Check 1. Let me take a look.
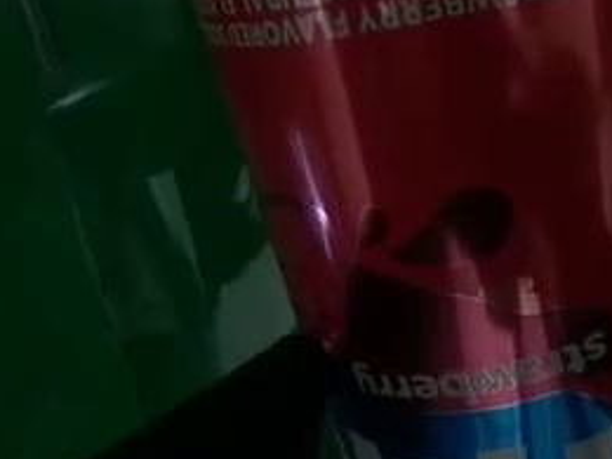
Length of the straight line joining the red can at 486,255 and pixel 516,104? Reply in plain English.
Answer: It's about 17 millimetres.
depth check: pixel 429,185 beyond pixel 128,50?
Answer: No.
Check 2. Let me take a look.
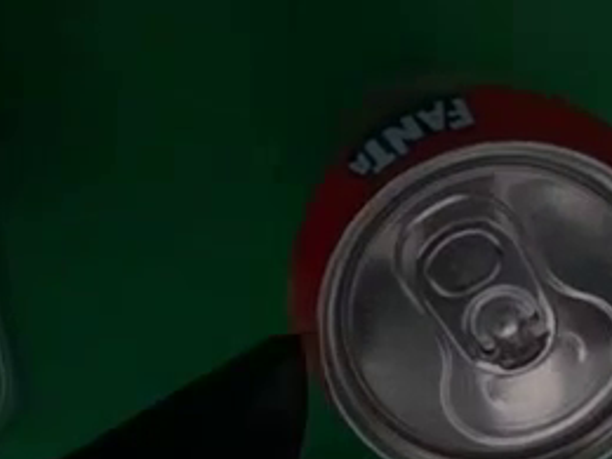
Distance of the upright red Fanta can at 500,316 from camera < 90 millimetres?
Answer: No.
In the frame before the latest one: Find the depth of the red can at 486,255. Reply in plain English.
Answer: Maybe 85 millimetres.
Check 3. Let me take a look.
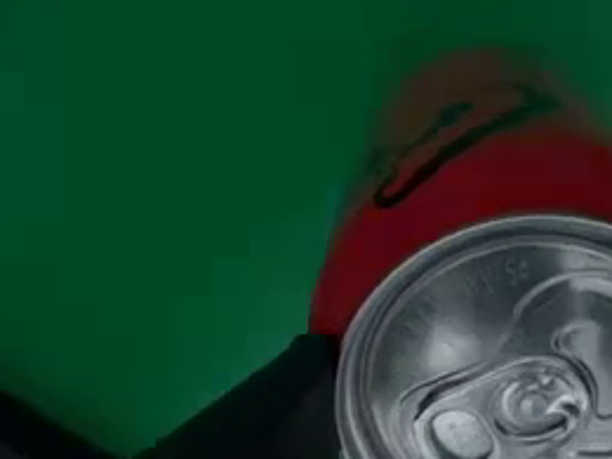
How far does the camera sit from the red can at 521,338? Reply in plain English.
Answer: It's about 94 millimetres away.
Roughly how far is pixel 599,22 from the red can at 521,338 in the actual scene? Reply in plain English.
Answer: Around 133 millimetres.
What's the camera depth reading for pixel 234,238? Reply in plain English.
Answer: It's roughly 233 millimetres from the lens.
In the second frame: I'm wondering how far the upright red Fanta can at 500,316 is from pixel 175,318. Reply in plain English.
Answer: They're about 154 millimetres apart.
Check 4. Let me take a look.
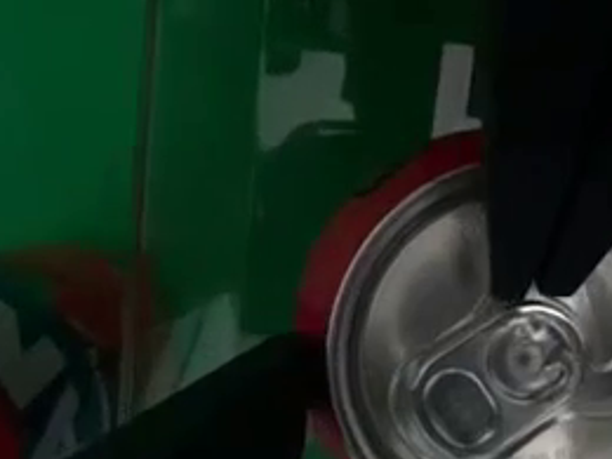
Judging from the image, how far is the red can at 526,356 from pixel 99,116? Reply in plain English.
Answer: ~167 millimetres
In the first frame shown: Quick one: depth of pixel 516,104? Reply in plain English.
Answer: The camera is 79 millimetres from pixel 516,104.
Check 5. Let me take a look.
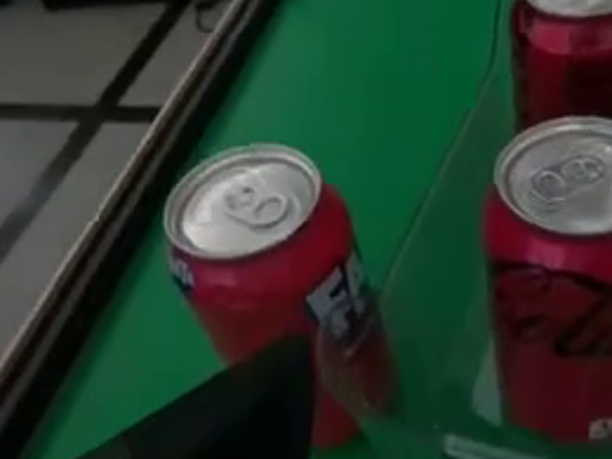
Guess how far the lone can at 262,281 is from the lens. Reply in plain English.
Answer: 258 millimetres or so.
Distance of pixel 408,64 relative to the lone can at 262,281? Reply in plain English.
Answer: Roughly 304 millimetres in a straight line.
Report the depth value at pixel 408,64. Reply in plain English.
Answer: Depth: 520 millimetres.
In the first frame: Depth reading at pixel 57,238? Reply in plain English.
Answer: It's 172 millimetres away.
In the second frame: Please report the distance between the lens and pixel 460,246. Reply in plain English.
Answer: Roughly 108 millimetres.
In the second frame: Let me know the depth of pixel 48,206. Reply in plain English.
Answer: It's roughly 241 millimetres from the lens.
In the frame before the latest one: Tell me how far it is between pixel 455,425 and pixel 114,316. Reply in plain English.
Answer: Just about 121 millimetres.
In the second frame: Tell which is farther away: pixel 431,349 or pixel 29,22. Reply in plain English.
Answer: My answer is pixel 29,22.
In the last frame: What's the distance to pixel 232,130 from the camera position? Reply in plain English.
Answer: Depth: 516 millimetres.
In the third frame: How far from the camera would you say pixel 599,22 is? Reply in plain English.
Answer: Its depth is about 196 millimetres.
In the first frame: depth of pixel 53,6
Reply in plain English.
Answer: Looks like 153 millimetres.
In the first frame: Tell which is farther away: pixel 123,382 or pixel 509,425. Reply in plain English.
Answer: Farther: pixel 123,382
